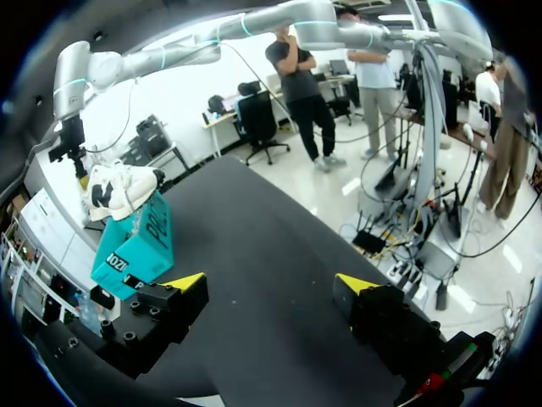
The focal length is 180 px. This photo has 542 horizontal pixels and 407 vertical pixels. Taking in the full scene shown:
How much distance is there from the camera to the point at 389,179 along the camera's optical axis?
0.969 meters

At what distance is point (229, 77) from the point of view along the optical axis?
99.00 inches

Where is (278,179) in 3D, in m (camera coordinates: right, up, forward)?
(0.077, 0.322, 1.998)

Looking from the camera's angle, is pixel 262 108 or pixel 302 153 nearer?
pixel 262 108

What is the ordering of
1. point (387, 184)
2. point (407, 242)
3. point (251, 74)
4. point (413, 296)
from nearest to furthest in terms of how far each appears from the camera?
point (413, 296)
point (407, 242)
point (387, 184)
point (251, 74)

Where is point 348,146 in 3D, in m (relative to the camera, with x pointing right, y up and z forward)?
(1.015, 0.811, 2.103)

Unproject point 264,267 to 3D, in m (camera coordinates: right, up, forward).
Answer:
(-0.015, -0.130, 0.377)

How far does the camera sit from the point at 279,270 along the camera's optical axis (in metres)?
0.359

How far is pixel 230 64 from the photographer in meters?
2.390

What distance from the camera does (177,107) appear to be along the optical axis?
236.5 cm

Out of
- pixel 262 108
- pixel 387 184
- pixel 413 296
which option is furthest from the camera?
pixel 262 108

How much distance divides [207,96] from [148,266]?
307.8 cm

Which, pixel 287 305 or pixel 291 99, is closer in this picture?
pixel 287 305

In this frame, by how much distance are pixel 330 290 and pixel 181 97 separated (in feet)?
10.769

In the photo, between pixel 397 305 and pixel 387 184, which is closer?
pixel 397 305

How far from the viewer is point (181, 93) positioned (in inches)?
89.83

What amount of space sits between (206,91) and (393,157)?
9.845 feet

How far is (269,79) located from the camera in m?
2.846

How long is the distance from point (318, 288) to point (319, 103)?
158.3cm

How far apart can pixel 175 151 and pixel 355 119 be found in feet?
10.379

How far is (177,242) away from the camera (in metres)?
0.538

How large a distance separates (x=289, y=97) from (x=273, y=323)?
5.177 ft

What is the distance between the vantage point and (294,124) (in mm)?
3045
